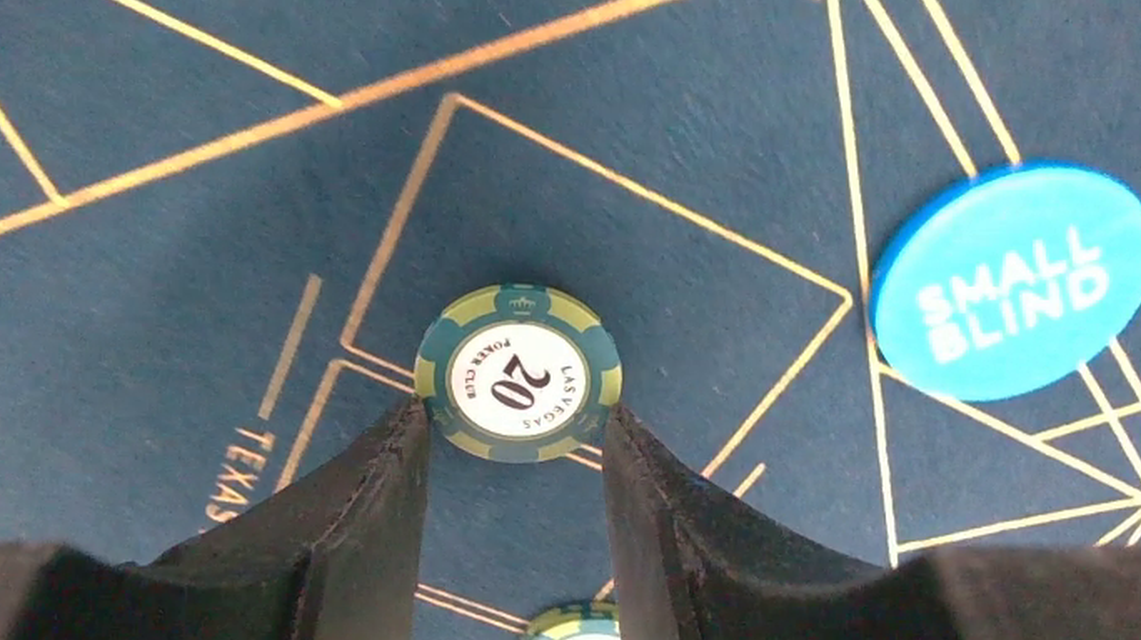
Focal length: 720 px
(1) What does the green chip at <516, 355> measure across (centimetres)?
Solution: 4.1 cm
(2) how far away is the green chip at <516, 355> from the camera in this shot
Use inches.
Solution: 5.5 in
